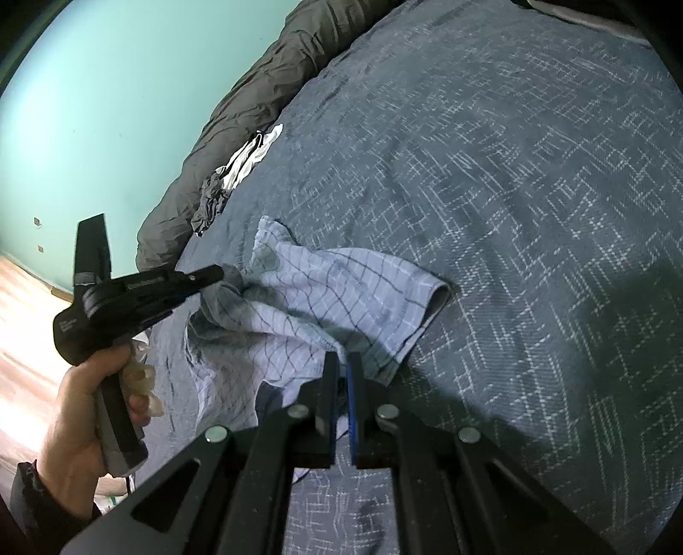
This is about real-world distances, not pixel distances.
The distance from the point at <390, 132> to the point at <527, 343> is 19.2 centimeters.
The range from the camera to the point at <390, 132> is 19.0 centimeters.
The distance between the lens and the point at <209, 150> is 66.8 centimeters.
A straight line from the point at <209, 150> to the point at <387, 435> would be 89.1 centimeters long.
Of the two, the point at <125, 220> and the point at <527, 343>, the farther is the point at <125, 220>.
The actual distance between the point at <561, 243> and the point at <214, 395> is close to 25.5 centimeters.
From the look of it, the point at <561, 243> is 7.8 centimeters from the camera.
The depth at the point at <214, 395> is 19.7 centimeters.
